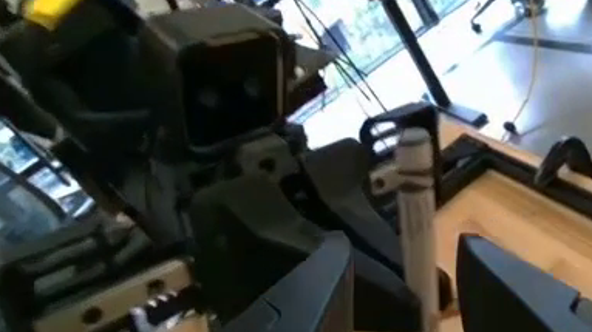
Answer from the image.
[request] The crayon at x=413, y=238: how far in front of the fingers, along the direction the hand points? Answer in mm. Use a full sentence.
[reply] Along the tool axis, the crayon at x=413, y=238 sits beyond the tool tip by 20 mm.
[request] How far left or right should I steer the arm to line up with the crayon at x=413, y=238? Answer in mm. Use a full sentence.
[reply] To be in line with the crayon at x=413, y=238, the fingertips should slide 2 mm to the right.
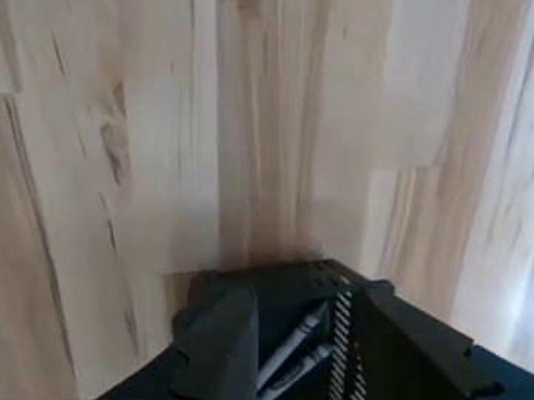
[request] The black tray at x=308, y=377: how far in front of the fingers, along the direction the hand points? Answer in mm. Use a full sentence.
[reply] Along the tool axis, the black tray at x=308, y=377 sits beyond the tool tip by 170 mm.
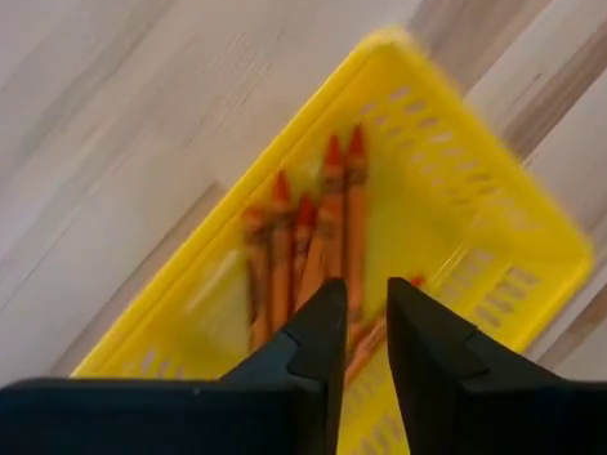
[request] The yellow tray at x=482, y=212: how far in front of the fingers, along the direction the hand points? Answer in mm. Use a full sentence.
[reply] Along the tool axis, the yellow tray at x=482, y=212 sits beyond the tool tip by 65 mm.
